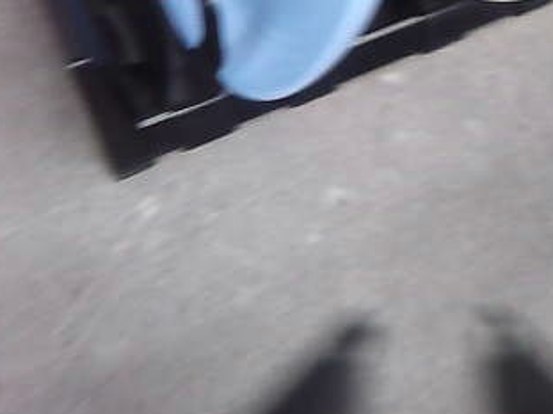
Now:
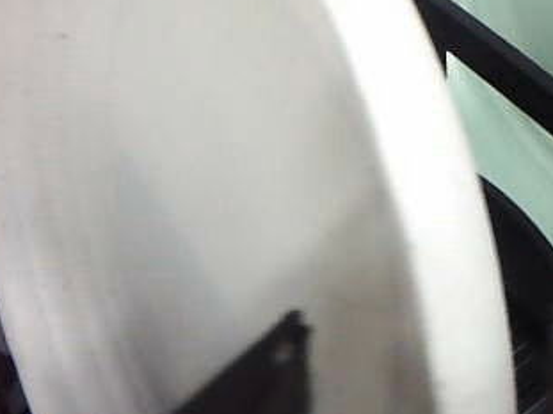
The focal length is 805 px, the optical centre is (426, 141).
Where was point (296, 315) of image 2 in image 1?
on the gripper
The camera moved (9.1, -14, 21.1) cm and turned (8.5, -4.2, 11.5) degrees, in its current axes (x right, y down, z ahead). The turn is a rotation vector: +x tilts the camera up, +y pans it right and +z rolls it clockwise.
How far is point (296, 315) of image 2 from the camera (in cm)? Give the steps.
Match in image 1: it moves with the camera, so can't triangulate
Depth ~ 12.5 cm
